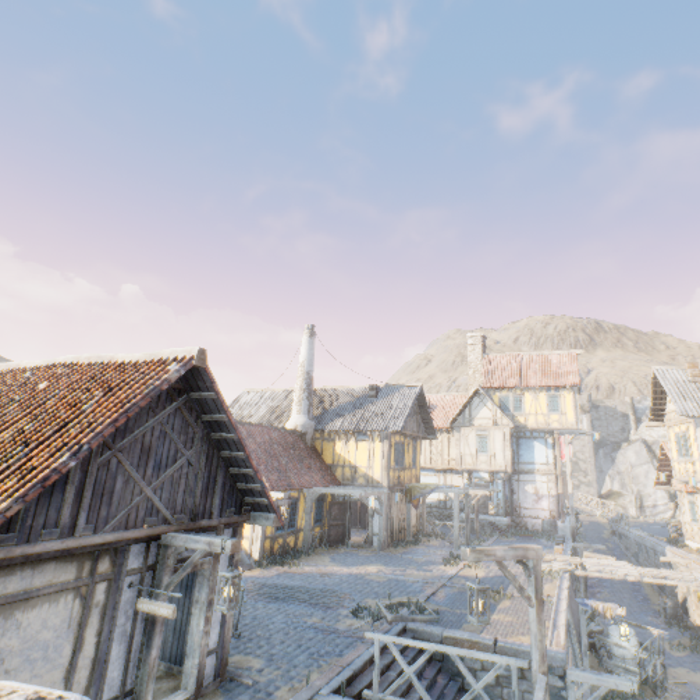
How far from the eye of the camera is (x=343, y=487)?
76.7ft

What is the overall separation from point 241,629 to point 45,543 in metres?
7.69

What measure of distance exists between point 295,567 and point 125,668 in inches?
486

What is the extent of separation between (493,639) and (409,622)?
91.8 inches

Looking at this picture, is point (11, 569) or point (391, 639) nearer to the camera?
point (11, 569)

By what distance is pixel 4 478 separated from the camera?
6.06 m

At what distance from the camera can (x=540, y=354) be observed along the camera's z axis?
34.1 metres

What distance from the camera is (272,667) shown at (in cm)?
1018

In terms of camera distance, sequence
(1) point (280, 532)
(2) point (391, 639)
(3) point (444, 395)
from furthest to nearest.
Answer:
(3) point (444, 395) → (1) point (280, 532) → (2) point (391, 639)

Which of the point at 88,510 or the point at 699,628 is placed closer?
the point at 88,510

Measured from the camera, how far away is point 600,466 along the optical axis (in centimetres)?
6112

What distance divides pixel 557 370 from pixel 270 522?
2828cm

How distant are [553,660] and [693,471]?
16525mm

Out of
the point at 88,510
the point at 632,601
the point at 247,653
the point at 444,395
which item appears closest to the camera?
the point at 88,510

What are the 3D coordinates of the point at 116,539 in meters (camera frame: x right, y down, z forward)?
(-3.49, 2.84, 7.20)

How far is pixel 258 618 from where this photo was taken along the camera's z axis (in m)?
13.1

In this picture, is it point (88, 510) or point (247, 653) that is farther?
point (247, 653)

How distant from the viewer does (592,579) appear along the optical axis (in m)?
29.7

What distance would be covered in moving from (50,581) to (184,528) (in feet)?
6.75

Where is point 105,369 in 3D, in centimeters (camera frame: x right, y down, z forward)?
(-442, 34, 849)

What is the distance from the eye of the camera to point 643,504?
5546cm

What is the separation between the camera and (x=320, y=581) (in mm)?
17180

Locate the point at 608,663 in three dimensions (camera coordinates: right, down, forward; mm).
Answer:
(9707, 11642, 16756)
